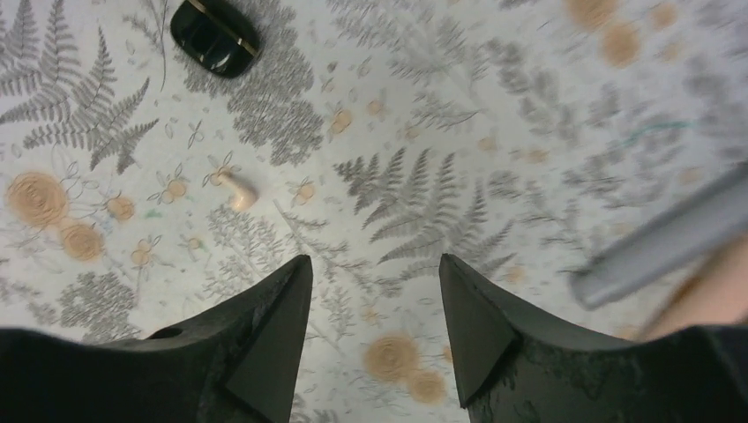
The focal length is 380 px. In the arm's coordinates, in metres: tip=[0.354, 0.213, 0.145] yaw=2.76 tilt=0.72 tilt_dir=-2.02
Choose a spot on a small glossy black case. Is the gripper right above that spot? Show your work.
Small glossy black case: pixel (213, 34)
Spot straight below the gripper: (366, 209)
Offset right in the image ≈ -0.097 m
Offset up in the image ≈ 0.118 m
Image right, in the arm's axes = (cos(yaw), sin(yaw)) = (cos(2.76), sin(2.76)) = (-0.928, 0.372)
Image up, in the arm's axes = (-sin(yaw), cos(yaw)) = (-0.372, -0.928)
Move = offset right · image right + offset up · image up = -0.097 · (-0.928, 0.372) + 0.118 · (-0.372, -0.928) = (0.046, -0.146) m
New position = tip + move = (0.354, 0.213) + (0.046, -0.146) = (0.400, 0.067) m
Length of the move = √(0.046² + (-0.146)²) = 0.153 m
Lined up (within 0.02 m)? 0.153 ≥ 0.02, so no
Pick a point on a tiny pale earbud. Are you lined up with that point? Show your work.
Tiny pale earbud: pixel (245, 197)
Spot straight below the gripper: (366, 209)
Offset right in the image ≈ -0.090 m
Offset up in the image ≈ 0.010 m
Image right, in the arm's axes = (cos(yaw), sin(yaw)) = (cos(2.76), sin(2.76)) = (-0.928, 0.372)
Image up, in the arm's axes = (-sin(yaw), cos(yaw)) = (-0.372, -0.928)
Move = offset right · image right + offset up · image up = -0.090 · (-0.928, 0.372) + 0.010 · (-0.372, -0.928) = (0.080, -0.043) m
New position = tip + move = (0.354, 0.213) + (0.080, -0.043) = (0.434, 0.170) m
Length of the move = √(0.080² + (-0.043)²) = 0.091 m
Lined up (within 0.02 m)? 0.091 ≥ 0.02, so no
